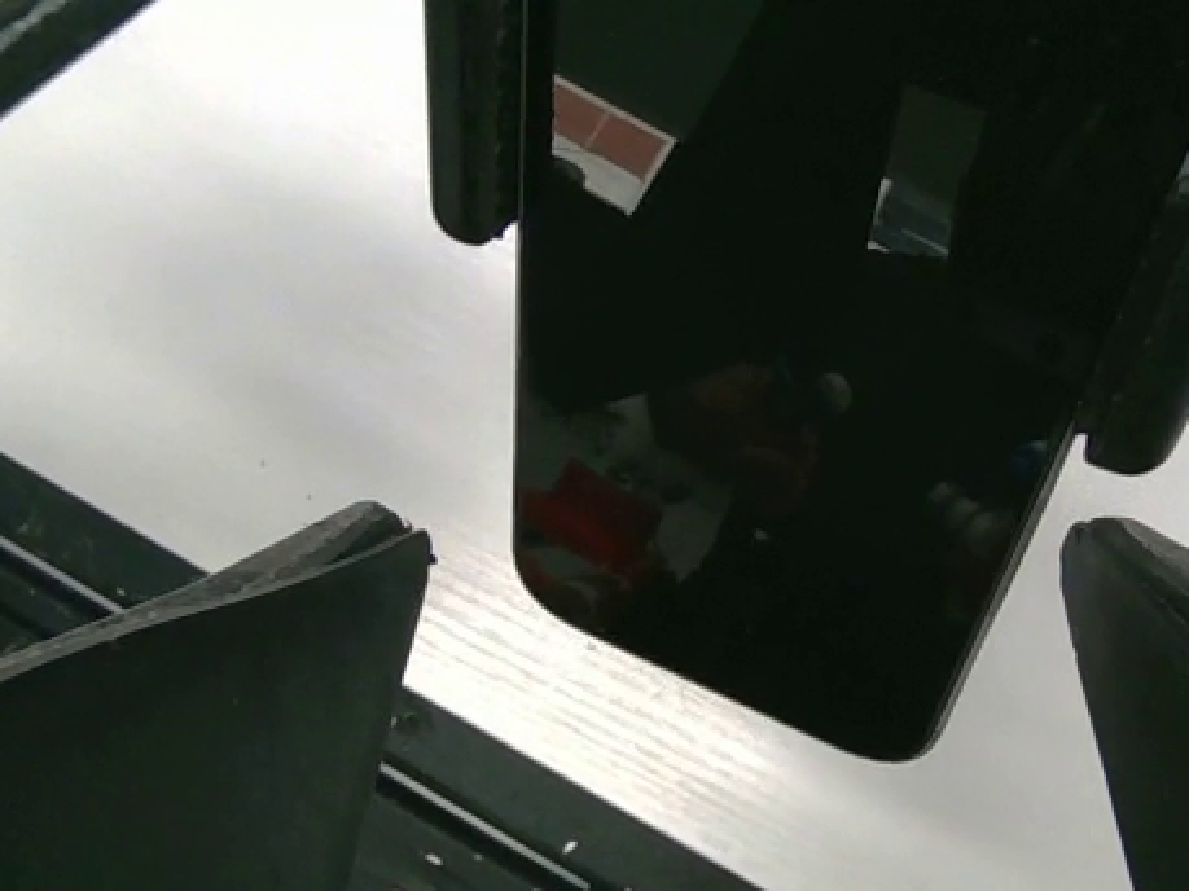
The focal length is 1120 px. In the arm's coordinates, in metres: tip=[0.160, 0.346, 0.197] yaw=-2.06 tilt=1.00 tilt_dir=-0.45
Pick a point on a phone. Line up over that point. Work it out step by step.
Phone: at (892, 1)
Going straight down, the gripper lands at: (739, 541)
Error right in the picture ≈ 0.018 m
Error up in the picture ≈ 0.051 m
Picture right, in the arm's axes = (cos(yaw), sin(yaw)) = (cos(-2.06), sin(-2.06)) = (-0.470, -0.883)
Picture up, in the arm's axes = (-sin(yaw), cos(yaw)) = (0.883, -0.470)
Move = error right * picture right + error up * picture up = 0.018 * (-0.470, -0.883) + 0.051 * (0.883, -0.470) = (0.037, -0.040) m
Goal = tip + move = (0.160, 0.346) + (0.037, -0.040) = (0.197, 0.306) m
Distance to move = sqrt(0.037^2 + (-0.040)^2) = 0.054 m
Lined up before moving (within 0.02 m)? 0.054 >= 0.02, so no
